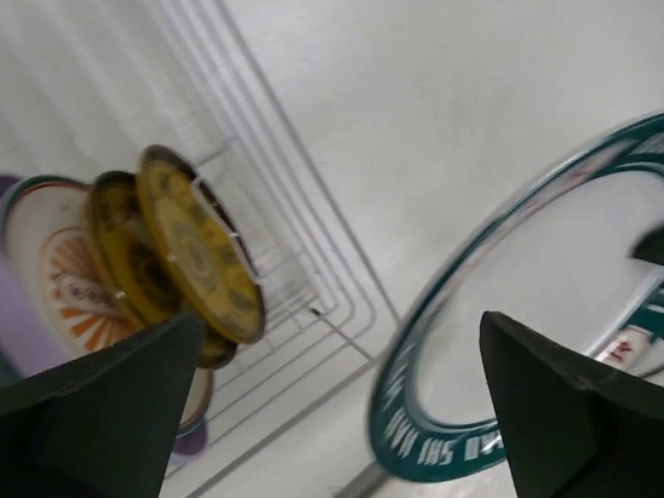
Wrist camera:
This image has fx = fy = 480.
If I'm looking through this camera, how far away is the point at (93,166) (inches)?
Roughly 14.8 in.
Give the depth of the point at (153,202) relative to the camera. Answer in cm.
Its depth is about 29.6 cm.
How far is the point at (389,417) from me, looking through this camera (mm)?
Maybe 173 mm.
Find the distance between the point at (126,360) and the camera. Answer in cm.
I'd estimate 10.7 cm.
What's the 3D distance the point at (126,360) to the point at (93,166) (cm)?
31.5 cm or so.
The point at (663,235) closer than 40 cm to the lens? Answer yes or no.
Yes
